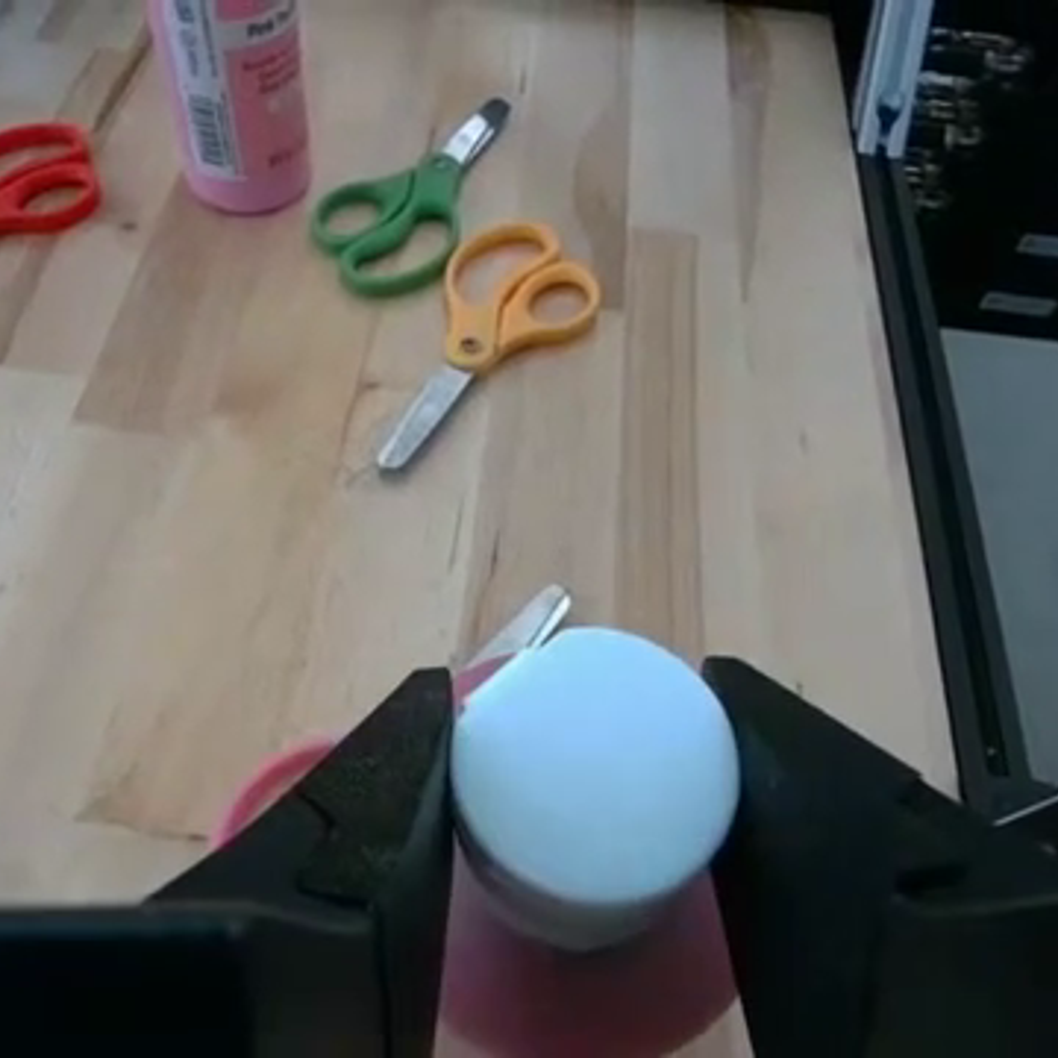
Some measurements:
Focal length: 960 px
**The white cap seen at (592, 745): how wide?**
0.028 m

